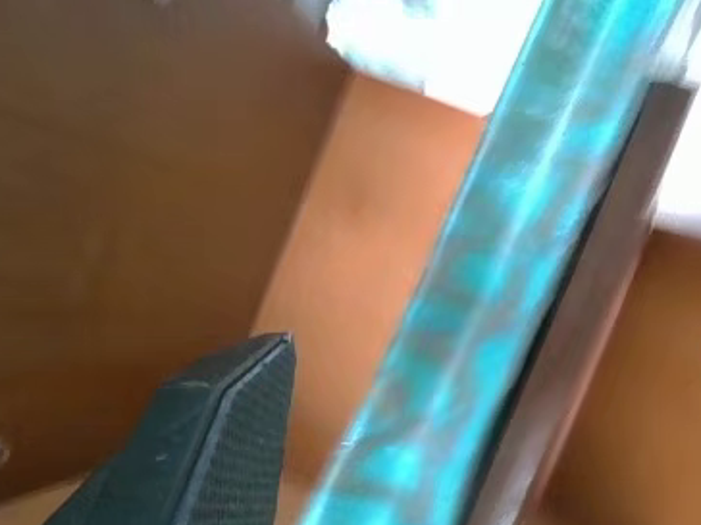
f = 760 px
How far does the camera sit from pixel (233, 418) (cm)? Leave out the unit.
8.0

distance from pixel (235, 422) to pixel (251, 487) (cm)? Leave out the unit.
1.0

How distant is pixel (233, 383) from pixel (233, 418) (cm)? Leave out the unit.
0.5

